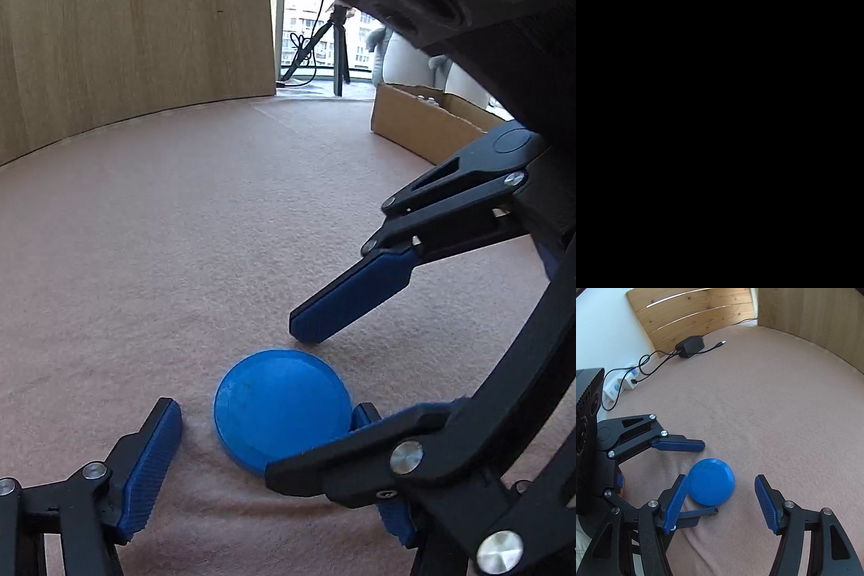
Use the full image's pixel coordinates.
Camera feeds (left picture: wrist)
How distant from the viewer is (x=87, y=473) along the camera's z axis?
63 millimetres

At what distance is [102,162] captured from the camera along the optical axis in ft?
0.84

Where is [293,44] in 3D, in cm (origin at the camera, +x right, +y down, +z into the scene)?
(1.9, -48.0, 52.0)

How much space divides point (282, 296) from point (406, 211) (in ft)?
0.22

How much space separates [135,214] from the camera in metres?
0.19

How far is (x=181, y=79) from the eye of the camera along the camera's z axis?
39.9cm

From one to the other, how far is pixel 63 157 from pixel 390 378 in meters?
0.37

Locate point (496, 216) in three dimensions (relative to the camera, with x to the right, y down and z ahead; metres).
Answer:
(0.061, -0.022, 0.081)

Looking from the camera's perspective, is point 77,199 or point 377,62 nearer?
point 77,199

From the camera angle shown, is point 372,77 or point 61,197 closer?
point 61,197

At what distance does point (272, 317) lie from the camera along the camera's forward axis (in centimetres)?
13.9

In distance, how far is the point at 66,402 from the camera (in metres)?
0.10

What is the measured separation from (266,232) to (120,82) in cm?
38.3

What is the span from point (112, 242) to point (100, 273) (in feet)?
0.09

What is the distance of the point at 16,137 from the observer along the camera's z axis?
31.1 centimetres

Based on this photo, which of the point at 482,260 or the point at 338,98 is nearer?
the point at 482,260

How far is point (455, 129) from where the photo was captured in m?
0.27
